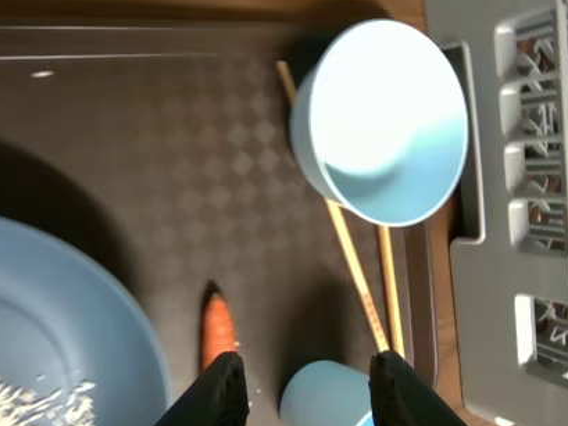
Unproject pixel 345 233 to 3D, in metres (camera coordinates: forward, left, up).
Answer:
(0.308, -0.042, -0.014)

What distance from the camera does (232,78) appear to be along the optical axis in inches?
10.71

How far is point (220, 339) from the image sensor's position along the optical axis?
0.262 meters

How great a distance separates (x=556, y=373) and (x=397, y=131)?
0.206 meters

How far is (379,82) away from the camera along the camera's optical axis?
30.0cm

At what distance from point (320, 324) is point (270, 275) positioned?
54 millimetres

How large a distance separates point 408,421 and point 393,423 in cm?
1.1

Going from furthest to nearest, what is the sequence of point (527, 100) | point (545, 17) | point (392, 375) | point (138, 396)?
point (527, 100) > point (545, 17) > point (138, 396) > point (392, 375)

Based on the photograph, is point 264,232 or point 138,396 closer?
point 138,396

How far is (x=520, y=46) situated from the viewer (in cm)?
28.3

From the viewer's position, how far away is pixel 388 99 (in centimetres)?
30.4

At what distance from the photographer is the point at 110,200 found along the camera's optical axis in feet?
0.812

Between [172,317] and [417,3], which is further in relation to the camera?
[417,3]

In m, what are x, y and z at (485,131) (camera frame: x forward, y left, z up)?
(0.309, -0.142, 0.058)

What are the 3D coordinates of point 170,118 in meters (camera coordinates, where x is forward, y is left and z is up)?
(0.258, 0.064, 0.053)

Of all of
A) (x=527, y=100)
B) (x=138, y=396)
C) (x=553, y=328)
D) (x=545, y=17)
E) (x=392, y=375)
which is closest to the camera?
(x=392, y=375)

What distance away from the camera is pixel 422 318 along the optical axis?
13.60 inches

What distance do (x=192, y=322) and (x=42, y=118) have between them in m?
0.137

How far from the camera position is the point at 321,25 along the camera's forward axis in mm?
295

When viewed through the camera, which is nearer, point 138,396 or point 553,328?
point 138,396

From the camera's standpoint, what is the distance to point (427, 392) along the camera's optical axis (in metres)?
0.072

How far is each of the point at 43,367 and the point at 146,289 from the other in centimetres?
6.2

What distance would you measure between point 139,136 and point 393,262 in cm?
19.6
